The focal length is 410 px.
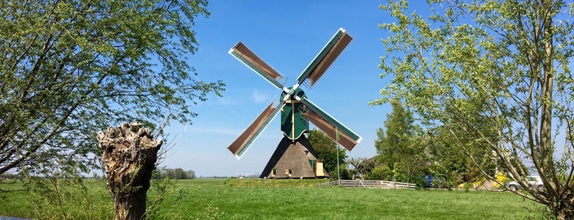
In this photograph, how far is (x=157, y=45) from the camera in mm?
7973

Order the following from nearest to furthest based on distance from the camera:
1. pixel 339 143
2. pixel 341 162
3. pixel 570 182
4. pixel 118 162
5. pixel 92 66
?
pixel 118 162, pixel 570 182, pixel 92 66, pixel 339 143, pixel 341 162

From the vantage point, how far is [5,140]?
6.94 metres

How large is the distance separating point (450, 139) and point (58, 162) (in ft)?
20.6

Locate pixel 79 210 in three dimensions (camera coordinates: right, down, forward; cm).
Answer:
(-266, 129, 525)

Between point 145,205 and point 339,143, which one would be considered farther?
point 339,143

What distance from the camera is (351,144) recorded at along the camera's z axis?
37906 mm

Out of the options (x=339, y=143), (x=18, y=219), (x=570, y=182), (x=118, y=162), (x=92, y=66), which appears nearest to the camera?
(x=118, y=162)

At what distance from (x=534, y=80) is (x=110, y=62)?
7.46m

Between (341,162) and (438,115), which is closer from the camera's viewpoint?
(438,115)

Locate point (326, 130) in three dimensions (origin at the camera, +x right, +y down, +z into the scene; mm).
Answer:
(3720, 1899, 38625)

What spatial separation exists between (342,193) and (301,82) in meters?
16.0

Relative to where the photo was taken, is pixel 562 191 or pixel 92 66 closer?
pixel 562 191

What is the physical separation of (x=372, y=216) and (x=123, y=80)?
9202 millimetres

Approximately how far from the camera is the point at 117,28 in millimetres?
7734

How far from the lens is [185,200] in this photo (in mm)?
19656

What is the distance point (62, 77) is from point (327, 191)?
20.7 metres

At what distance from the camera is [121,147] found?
440 centimetres

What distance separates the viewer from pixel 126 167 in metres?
4.36

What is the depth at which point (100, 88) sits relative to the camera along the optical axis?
7723 mm

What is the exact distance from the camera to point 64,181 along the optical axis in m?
5.84

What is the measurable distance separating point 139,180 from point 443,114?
4.67 meters

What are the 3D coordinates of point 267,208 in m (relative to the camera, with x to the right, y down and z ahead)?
(-0.78, 3.94, 16.28)
